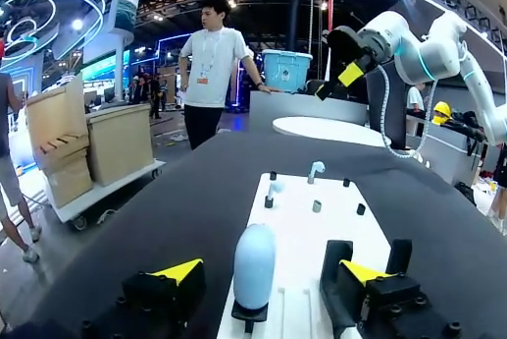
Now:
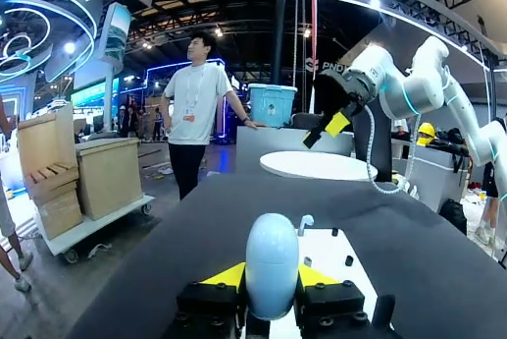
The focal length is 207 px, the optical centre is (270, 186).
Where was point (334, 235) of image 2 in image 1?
[346, 185]
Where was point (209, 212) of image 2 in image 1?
[218, 162]
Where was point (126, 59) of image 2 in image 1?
[136, 31]
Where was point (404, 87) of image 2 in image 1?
[420, 52]
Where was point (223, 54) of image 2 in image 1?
[237, 24]
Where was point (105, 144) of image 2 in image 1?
[116, 111]
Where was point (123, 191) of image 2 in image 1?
[133, 156]
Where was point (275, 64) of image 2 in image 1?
[290, 35]
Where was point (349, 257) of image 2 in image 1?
[361, 206]
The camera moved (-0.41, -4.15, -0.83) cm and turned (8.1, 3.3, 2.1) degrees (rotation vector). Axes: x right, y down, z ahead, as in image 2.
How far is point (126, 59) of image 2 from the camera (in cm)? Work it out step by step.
Same point in image 1: (136, 31)
Lens distortion: too large to triangulate
Depth ≈ 477.6 cm
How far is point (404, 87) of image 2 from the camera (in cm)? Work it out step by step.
Same point in image 1: (420, 52)
Lens distortion: too large to triangulate
Depth ≈ 37.5 cm
